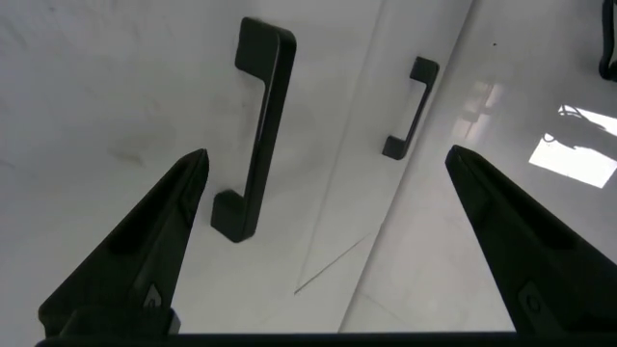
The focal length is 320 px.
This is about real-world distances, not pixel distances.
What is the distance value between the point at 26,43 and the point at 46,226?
0.197 feet

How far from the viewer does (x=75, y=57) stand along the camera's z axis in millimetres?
96

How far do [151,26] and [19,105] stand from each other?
46 mm

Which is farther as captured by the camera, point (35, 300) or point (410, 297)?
point (410, 297)

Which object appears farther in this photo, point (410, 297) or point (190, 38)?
point (410, 297)

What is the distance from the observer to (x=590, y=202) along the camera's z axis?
1.358ft

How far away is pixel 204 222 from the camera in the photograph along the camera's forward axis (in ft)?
0.585

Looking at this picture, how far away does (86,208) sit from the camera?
0.389 ft

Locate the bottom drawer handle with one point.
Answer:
(420, 109)

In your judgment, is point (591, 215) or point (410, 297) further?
point (410, 297)

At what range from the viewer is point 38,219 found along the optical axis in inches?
4.23

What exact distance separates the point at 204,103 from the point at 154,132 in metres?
0.025

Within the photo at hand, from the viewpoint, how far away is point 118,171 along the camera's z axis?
122mm

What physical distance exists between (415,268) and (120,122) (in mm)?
558

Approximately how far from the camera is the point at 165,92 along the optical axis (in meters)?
0.124

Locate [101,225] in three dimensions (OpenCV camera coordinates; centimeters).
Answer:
(-8.3, 1.7, 12.6)

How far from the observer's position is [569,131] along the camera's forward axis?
0.414 metres

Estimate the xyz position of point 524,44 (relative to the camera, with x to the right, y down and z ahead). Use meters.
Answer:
(0.283, -0.182, 0.422)
